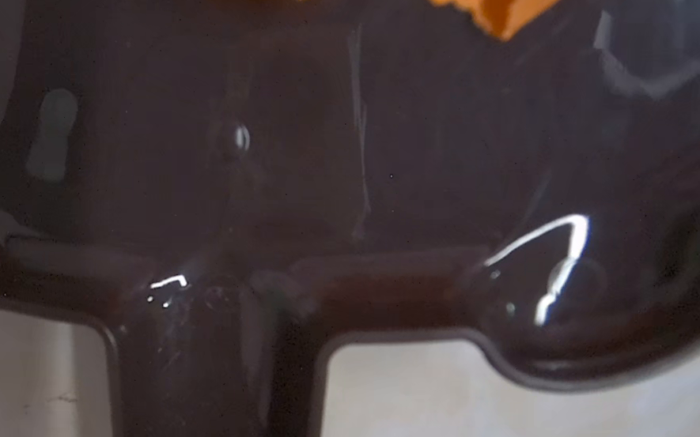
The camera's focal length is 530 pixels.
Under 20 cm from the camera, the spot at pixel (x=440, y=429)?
yes

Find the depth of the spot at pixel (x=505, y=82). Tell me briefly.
It's about 8.0 cm away.

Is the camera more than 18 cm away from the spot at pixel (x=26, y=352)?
no

